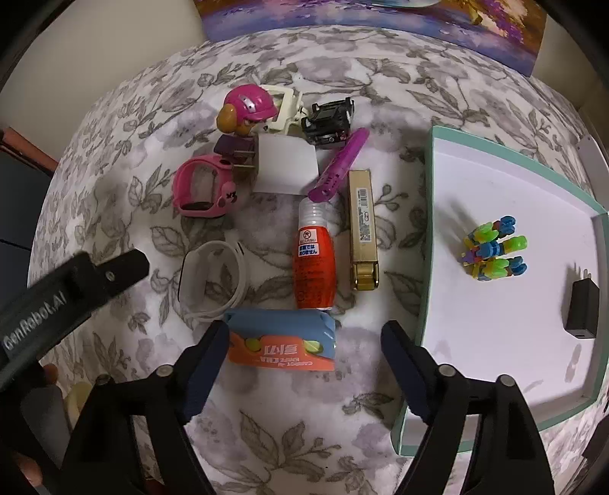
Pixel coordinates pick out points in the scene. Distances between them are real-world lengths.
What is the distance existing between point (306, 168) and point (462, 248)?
0.409 feet

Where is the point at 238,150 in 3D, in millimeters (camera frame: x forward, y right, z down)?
(148, -47, -79)

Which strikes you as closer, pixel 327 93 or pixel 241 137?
pixel 241 137

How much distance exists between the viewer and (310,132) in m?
0.14

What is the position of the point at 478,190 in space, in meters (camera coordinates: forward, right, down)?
(0.145, 0.142, -0.058)

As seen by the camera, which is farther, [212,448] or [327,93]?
[327,93]

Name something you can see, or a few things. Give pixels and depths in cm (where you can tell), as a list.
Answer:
- white plug (286, 163): 14.3 cm
- bright block toy (493, 247): 9.9 cm
- gold case (364, 228): 13.9 cm
- black charger (581, 308)
- green-edged tray (432, 228): 12.2 cm
- glue bottle (314, 262): 14.0 cm

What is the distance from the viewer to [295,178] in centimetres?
14.6

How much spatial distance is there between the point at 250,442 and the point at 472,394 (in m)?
0.16

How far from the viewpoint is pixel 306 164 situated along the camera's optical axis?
14.9 cm

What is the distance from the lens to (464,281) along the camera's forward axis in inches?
5.37

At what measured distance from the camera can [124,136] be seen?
0.798ft

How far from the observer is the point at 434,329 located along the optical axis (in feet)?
0.44

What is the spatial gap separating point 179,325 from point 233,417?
0.283 ft

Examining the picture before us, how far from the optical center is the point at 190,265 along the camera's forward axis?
0.14 m

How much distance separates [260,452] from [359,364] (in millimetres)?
109

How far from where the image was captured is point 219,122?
13.2 cm

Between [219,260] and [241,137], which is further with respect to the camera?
[219,260]
